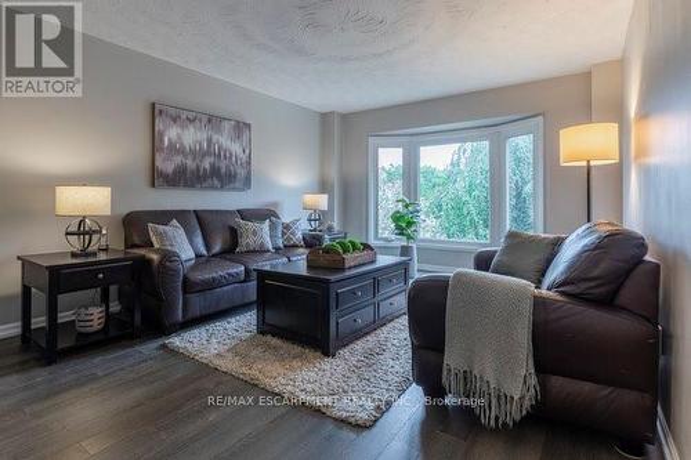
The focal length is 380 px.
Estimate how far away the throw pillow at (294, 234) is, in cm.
446.1
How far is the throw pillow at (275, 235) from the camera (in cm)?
434.8
